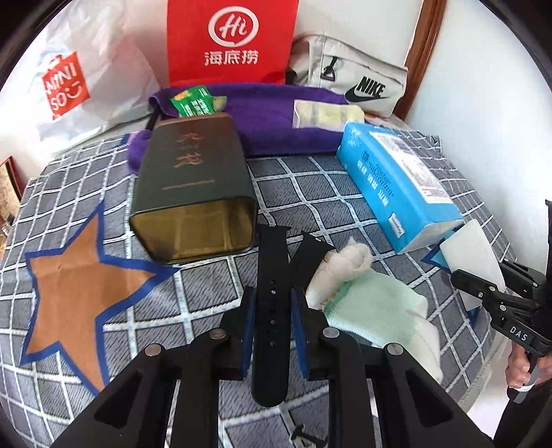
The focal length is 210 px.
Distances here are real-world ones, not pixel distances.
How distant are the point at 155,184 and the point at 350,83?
45.5cm

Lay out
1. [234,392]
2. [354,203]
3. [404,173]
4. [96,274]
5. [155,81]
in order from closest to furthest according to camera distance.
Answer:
[234,392]
[96,274]
[404,173]
[354,203]
[155,81]

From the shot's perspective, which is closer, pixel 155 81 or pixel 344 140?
pixel 344 140

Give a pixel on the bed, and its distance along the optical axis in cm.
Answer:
(311, 179), 22.4 cm

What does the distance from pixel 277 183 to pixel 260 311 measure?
0.141 meters

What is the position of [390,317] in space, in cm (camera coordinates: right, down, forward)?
(7.0, 4.6, 10.6)

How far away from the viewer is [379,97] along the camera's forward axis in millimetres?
385

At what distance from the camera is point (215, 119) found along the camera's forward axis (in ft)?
0.537

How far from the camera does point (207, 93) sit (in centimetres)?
24.1

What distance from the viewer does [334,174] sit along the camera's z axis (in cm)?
23.7

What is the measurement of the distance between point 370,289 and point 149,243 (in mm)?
147

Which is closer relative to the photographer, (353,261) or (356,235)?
(353,261)

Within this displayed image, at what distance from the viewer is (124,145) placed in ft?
0.736

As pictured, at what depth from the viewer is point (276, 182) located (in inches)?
8.43

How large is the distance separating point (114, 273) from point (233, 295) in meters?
0.101

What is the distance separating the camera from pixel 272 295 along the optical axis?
0.389ft

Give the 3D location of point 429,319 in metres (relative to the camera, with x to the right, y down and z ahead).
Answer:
(0.146, 0.075, 0.148)

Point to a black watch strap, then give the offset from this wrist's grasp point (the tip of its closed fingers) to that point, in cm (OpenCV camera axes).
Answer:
[273, 276], offset (0.0, -1.2, 0.1)

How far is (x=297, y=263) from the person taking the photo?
0.531 ft

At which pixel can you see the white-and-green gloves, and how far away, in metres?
(366,300), 0.117 metres
